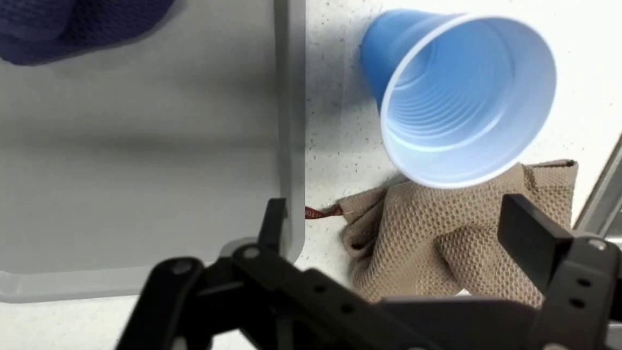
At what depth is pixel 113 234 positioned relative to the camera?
13.75 inches

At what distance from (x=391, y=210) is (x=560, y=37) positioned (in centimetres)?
18.8

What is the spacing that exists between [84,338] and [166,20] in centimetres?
34.2

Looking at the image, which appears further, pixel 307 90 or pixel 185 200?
pixel 185 200

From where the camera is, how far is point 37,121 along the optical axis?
291 millimetres

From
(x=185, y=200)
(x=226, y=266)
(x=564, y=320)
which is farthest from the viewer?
(x=185, y=200)

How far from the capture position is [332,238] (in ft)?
1.251

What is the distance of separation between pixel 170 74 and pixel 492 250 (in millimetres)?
303

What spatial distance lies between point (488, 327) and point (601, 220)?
0.420m

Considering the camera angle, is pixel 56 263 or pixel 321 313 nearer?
pixel 321 313

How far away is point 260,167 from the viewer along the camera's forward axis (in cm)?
32.9

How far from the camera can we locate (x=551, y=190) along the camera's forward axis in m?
0.356

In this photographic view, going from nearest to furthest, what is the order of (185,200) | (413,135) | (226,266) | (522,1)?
(226,266) → (413,135) → (522,1) → (185,200)

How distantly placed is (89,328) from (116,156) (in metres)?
0.210

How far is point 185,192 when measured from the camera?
1.096 ft

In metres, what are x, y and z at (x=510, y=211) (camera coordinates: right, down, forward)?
(0.076, 0.014, 0.150)

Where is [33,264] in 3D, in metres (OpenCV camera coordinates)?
(-0.246, 0.079, 0.357)

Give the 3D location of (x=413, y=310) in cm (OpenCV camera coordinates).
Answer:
(2.3, 3.1, 9.0)

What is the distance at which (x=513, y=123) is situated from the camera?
0.717 feet

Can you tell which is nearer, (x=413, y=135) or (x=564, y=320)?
(x=564, y=320)

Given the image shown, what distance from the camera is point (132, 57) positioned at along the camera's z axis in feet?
0.898

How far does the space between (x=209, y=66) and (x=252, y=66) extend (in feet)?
0.100

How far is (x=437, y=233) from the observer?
329 mm
